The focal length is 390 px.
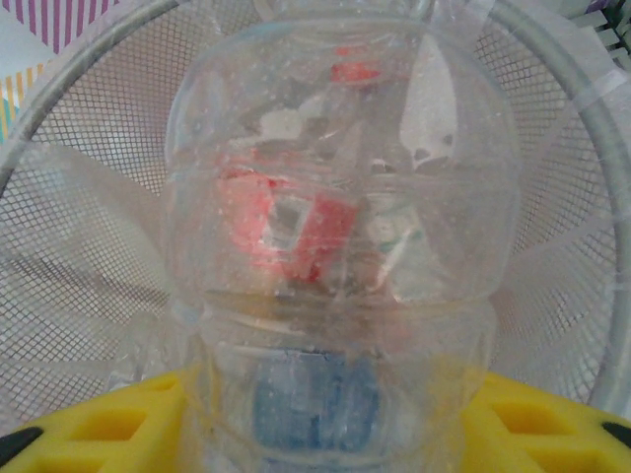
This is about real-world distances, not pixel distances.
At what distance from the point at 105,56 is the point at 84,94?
22mm

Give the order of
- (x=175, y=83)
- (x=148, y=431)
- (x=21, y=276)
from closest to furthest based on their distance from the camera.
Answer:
(x=148, y=431) → (x=21, y=276) → (x=175, y=83)

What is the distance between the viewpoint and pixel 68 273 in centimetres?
20.4

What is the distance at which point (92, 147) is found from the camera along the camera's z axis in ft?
0.691

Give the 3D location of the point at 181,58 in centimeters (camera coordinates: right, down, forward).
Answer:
(-7.1, -9.8, 21.1)

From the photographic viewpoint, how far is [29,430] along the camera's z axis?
0.062m

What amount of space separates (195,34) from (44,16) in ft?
0.768

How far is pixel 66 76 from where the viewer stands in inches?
7.43

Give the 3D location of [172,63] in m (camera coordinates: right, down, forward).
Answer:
(-0.076, -0.095, 0.210)

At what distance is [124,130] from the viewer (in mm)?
219

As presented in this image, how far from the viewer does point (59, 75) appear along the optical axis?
188 mm

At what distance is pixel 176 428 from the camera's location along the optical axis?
0.067m

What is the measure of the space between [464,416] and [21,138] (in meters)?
0.218

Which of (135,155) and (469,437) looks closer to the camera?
(469,437)

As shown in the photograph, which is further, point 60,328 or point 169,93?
point 169,93

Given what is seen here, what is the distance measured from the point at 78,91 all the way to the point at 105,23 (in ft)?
0.119

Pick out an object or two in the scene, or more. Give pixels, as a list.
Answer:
- clear bottle (340, 246)

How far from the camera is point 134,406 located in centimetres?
7.0
